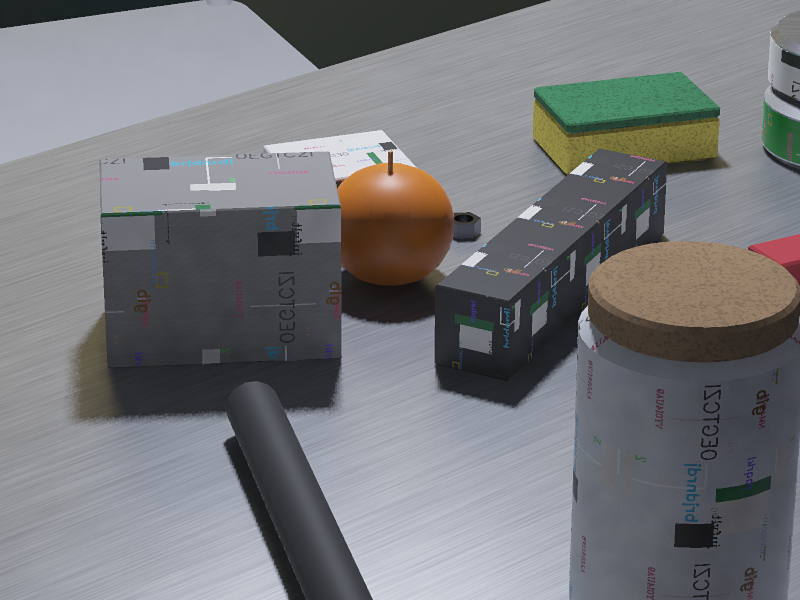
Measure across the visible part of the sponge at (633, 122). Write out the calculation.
True size ≈ 10.8 cm
Edge pixels: (533, 133), (719, 113)
Size in pixels = sqrt((719 - 533)^2 + (133 - 113)^2) = 187 px
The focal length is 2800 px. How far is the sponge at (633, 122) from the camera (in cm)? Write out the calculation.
Depth = focal length * true size / size in pixels = 2800 * 10.8 / 187 = 161.7 cm
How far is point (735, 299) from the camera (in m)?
1.080
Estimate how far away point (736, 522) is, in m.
1.092
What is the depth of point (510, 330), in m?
1.332
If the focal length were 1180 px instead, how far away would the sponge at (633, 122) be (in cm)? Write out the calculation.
Depth = focal length * true size / size in pixels = 1180 * 10.8 / 187 = 68.1 cm
